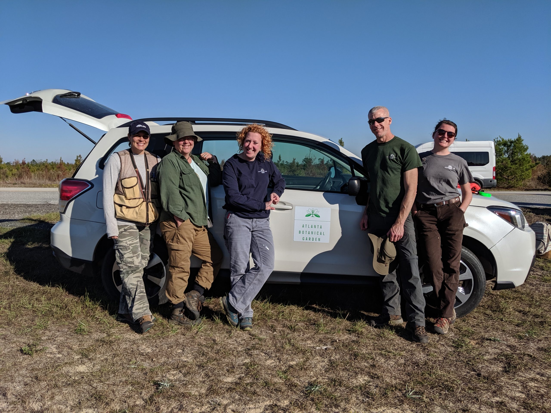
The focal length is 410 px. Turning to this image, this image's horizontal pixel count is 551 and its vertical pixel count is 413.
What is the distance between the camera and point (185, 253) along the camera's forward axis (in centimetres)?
357

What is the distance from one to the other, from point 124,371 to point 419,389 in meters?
2.04

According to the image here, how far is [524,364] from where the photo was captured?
3031mm

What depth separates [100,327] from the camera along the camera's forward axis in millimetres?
3670

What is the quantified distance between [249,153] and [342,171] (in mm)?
997

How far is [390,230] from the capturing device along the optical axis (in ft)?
11.4

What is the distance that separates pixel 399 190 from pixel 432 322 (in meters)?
1.36

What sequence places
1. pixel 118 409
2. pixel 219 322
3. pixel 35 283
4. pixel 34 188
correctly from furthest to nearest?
pixel 34 188 → pixel 35 283 → pixel 219 322 → pixel 118 409

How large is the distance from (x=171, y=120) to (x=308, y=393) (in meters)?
3.03

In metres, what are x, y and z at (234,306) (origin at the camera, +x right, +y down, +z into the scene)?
(-0.36, 0.89, 3.61)

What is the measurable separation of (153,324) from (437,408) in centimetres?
244

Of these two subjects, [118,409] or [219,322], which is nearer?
[118,409]

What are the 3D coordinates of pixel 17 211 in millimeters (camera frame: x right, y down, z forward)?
(-6975, 142, 10977)

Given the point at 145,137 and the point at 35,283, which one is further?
the point at 35,283

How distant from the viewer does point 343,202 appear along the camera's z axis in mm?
3797

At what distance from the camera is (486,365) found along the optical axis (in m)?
3.03

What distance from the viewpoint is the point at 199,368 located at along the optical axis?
9.62 feet

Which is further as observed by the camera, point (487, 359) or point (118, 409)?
point (487, 359)

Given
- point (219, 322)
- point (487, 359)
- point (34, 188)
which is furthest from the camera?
point (34, 188)

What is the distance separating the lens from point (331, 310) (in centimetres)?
416

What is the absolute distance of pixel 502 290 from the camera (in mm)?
4777

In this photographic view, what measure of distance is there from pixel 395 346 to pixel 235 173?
1961 mm

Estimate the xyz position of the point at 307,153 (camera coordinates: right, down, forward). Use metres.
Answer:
(0.32, -0.52, 4.04)
